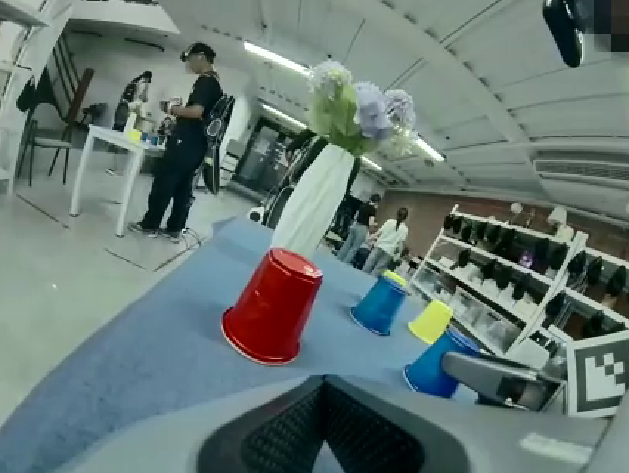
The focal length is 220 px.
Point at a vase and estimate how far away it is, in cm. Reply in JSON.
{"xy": [303, 225], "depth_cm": 30.9}
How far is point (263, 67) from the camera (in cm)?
338.6
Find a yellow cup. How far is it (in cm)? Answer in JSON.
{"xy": [427, 327], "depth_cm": 40.5}
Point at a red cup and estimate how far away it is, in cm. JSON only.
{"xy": [263, 324], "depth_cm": 16.3}
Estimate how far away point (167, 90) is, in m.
3.340
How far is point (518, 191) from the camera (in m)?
2.808
